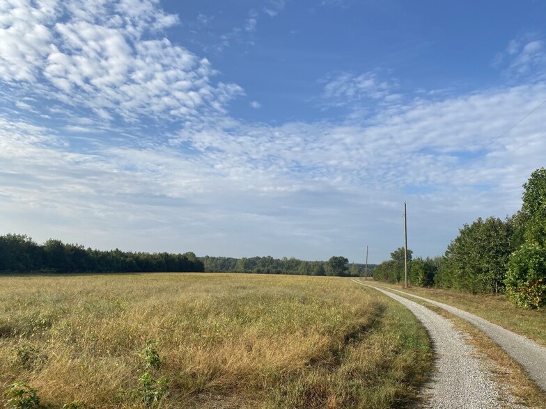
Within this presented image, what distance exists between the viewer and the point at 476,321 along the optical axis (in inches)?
567

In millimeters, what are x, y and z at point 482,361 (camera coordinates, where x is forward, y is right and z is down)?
(8125, 4800, 3602)

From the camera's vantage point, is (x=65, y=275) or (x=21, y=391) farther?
(x=65, y=275)

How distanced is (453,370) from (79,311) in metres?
11.0

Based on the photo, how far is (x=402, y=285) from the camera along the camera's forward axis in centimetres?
5612

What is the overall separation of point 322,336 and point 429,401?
139 inches

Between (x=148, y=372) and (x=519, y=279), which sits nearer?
(x=148, y=372)

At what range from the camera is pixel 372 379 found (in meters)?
6.54

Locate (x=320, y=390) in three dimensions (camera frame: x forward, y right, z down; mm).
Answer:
(5836, 774, 3069)

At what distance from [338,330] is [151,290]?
16329mm

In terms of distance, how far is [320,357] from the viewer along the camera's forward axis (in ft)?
25.2

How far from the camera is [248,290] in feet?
79.5

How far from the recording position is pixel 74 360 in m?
5.97

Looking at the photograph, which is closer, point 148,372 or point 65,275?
point 148,372

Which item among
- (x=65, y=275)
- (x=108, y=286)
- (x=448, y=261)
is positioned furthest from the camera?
(x=65, y=275)

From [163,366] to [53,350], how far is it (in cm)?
210

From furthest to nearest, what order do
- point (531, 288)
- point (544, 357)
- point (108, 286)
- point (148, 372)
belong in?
point (108, 286)
point (531, 288)
point (544, 357)
point (148, 372)

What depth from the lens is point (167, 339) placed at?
8078 mm

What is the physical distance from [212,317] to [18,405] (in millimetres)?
7044

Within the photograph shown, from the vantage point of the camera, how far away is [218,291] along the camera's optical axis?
22797mm

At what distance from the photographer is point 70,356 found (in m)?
6.22

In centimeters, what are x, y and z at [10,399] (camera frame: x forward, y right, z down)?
(411, -305, 227)

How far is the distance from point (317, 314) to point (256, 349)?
5.09m
